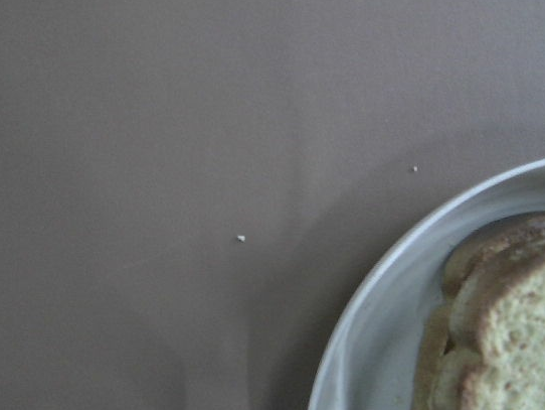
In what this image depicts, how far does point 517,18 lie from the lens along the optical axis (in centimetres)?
17.3

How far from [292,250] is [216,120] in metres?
0.05

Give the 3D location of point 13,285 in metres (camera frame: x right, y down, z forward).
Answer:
(-0.086, 0.027, 0.154)

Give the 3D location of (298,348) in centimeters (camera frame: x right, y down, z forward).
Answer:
(0.9, 5.3, 17.0)

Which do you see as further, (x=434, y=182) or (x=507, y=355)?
(x=434, y=182)

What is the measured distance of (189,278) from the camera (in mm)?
163

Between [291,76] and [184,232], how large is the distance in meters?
0.07

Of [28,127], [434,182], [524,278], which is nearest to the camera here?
[524,278]

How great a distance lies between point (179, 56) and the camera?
6.15 inches

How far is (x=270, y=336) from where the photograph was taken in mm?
169

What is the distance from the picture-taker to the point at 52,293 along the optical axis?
0.16m

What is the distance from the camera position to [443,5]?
0.17m

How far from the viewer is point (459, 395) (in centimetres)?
13.3

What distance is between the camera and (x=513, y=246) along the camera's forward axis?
13.8 centimetres

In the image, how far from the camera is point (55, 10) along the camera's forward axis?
0.490ft

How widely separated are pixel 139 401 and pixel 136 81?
0.11 metres

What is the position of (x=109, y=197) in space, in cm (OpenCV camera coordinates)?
(-5.5, -0.2, 15.7)

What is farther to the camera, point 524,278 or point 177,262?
point 177,262

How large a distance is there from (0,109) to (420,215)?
0.484 ft

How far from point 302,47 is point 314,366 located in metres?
0.11

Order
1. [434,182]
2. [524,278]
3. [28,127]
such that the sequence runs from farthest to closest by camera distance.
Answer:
[434,182], [28,127], [524,278]

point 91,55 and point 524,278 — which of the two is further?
point 91,55

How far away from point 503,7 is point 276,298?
13.3 centimetres
